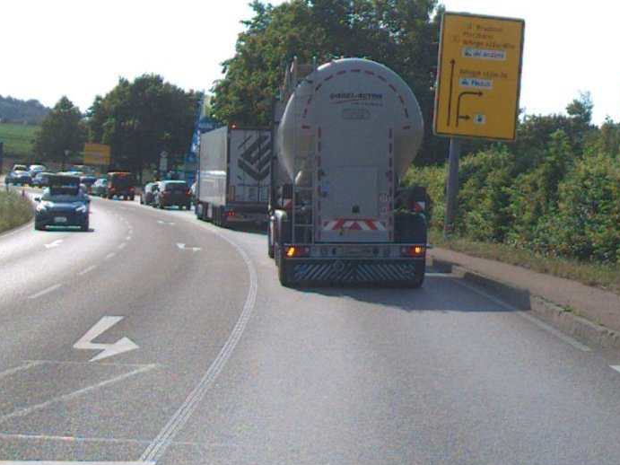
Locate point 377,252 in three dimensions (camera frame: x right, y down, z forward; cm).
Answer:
(113, 32, 2437)

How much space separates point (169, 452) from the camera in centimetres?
897

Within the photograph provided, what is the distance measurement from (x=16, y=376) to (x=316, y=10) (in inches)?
2608

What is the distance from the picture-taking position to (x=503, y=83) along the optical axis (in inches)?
1688

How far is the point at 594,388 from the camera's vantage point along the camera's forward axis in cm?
1203

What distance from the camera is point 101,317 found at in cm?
1851

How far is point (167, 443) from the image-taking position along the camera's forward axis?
366 inches

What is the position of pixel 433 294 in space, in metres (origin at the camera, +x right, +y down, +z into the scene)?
(2.04, 0.98, 23.71)

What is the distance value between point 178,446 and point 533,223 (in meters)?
26.8

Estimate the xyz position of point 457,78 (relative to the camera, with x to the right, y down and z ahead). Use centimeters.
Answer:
(439, -437, 4281)

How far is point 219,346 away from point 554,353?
3.47 meters

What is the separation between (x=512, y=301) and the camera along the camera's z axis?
22094mm

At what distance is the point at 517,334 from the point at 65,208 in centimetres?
3747

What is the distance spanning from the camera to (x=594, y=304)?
19328 mm

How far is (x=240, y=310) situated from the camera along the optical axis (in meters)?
19.7

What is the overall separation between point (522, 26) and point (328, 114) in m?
19.6

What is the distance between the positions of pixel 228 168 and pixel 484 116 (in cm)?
1718

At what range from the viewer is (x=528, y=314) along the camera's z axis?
64.0ft
